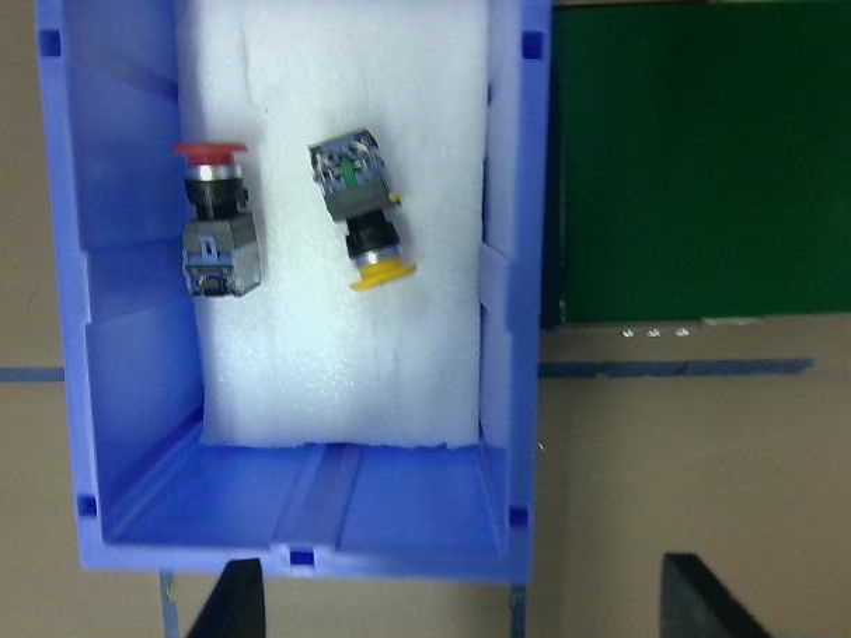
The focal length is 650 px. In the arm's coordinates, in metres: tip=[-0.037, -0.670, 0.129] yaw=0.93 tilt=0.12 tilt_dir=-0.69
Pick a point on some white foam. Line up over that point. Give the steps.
White foam: pixel (313, 361)
Where the gripper would land: (433, 363)
Error right in the picture: about -0.064 m
Error up in the picture: about 0.002 m
Picture right, in the arm's axes = (cos(yaw), sin(yaw)) = (cos(0.93), sin(0.93)) = (0.598, 0.802)
Picture up, in the arm's axes = (-sin(yaw), cos(yaw)) = (-0.802, 0.598)
Move = error right * picture right + error up * picture up = -0.064 * (0.598, 0.802) + 0.002 * (-0.802, 0.598) = (-0.040, -0.050) m
Target = tip + move = (-0.037, -0.670) + (-0.040, -0.050) = (-0.077, -0.720) m
Length of the move = sqrt((-0.040)^2 + (-0.050)^2) = 0.064 m
Lined up before moving (within 0.02 m)? 0.064 >= 0.02, so no
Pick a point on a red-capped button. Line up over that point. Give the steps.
Red-capped button: pixel (201, 153)
Where the gripper would land: (433, 363)
Error right in the picture: about -0.107 m
Error up in the picture: about 0.108 m
Picture right, in the arm's axes = (cos(yaw), sin(yaw)) = (cos(0.93), sin(0.93)) = (0.598, 0.802)
Picture up, in the arm's axes = (-sin(yaw), cos(yaw)) = (-0.802, 0.598)
Move = error right * picture right + error up * picture up = -0.107 * (0.598, 0.802) + 0.108 * (-0.802, 0.598) = (-0.151, -0.021) m
Target = tip + move = (-0.037, -0.670) + (-0.151, -0.021) = (-0.188, -0.691) m
Length of the move = sqrt((-0.151)^2 + (-0.021)^2) = 0.152 m
Lined up before moving (within 0.02 m)? 0.152 >= 0.02, so no
